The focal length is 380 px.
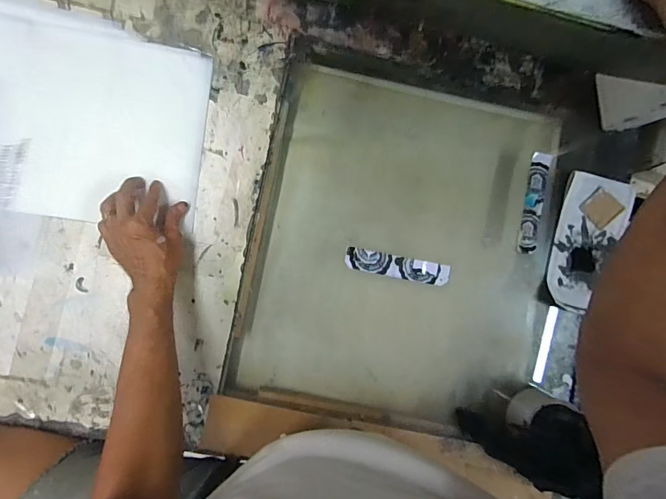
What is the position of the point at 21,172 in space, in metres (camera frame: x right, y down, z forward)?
(-0.413, -0.102, 0.474)

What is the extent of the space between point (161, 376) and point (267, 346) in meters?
0.18

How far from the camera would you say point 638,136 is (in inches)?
24.38

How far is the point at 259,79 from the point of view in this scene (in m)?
0.54

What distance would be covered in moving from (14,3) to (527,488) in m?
1.01

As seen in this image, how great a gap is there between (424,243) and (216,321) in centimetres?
34.6

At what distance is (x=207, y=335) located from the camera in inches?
20.47

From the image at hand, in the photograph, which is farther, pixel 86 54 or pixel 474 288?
pixel 474 288

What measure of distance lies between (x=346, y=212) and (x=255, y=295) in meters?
0.19

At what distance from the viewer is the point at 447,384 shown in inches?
23.25

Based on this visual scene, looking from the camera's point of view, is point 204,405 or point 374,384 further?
point 374,384

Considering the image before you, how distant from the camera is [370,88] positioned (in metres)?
0.58

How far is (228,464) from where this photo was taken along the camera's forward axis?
516 millimetres

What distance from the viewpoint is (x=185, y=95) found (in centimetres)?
51.8

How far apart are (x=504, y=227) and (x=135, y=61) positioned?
1.991 ft

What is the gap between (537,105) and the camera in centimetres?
62.8

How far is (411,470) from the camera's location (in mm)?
351

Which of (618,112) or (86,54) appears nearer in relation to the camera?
(86,54)

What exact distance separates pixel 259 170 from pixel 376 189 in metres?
0.19

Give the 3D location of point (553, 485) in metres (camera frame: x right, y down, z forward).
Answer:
(0.290, 0.313, 0.518)

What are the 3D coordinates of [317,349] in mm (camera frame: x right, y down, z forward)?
(-25, 156, 583)
